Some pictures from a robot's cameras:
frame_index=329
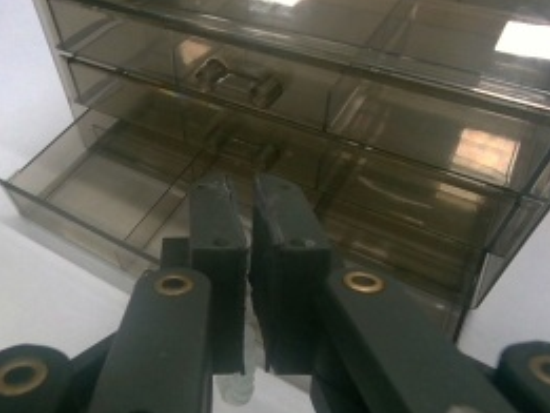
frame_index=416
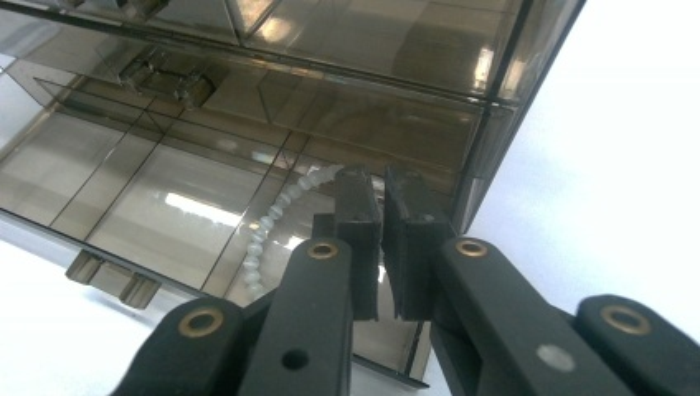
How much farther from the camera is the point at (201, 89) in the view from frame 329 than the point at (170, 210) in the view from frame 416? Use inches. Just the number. 1.5
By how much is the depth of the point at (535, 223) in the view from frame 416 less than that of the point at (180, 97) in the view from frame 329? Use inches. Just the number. 2.3
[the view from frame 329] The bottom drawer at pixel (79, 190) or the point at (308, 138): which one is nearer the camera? point at (308, 138)
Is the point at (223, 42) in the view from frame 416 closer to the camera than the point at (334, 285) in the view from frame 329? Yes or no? No.
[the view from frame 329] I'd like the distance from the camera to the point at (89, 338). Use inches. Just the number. 7.8
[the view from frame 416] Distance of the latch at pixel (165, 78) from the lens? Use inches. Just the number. 4.9
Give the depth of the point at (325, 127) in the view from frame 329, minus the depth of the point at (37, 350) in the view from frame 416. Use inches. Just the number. 2.1
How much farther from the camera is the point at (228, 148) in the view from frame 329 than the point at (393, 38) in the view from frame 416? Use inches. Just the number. 4.7
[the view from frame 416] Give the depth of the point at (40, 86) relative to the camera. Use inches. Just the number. 7.2
